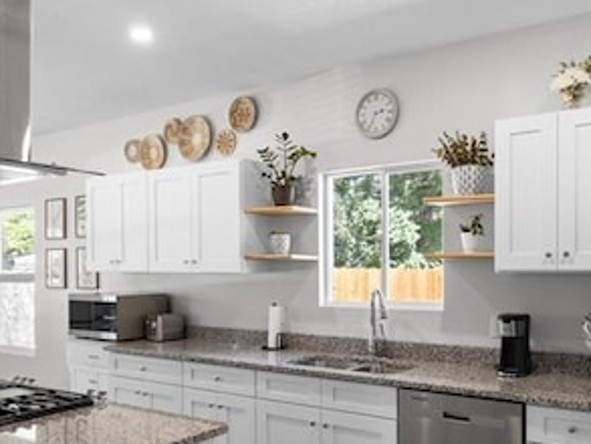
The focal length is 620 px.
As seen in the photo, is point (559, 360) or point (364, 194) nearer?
point (559, 360)

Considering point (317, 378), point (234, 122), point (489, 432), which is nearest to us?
point (489, 432)

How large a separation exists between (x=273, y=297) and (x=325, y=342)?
516mm

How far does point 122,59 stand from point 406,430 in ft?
8.74

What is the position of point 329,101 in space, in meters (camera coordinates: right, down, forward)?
(0.22, -0.75, 4.01)

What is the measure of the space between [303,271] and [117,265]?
1486 millimetres

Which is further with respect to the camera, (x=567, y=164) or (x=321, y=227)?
(x=321, y=227)

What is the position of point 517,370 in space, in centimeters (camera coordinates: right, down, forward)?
(107, 72, 289)

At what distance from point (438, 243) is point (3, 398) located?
90.9 inches

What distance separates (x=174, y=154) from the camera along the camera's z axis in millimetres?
4851

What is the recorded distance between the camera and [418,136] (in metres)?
3.60

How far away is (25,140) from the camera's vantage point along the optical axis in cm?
252

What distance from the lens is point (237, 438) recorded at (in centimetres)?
353

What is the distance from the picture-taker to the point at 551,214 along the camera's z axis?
9.19 ft

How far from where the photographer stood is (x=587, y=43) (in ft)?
10.0

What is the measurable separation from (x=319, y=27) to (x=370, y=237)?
127cm

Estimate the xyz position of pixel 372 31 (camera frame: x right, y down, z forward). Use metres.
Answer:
(0.41, -0.99, 3.35)

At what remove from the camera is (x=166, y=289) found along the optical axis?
4.86 meters

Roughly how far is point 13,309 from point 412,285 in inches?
171

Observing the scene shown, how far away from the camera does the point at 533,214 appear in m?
2.85

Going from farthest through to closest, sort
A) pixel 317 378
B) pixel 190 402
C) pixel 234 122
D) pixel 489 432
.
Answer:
1. pixel 234 122
2. pixel 190 402
3. pixel 317 378
4. pixel 489 432

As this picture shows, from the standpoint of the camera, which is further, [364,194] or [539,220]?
[364,194]

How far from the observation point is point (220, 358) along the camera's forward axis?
142 inches
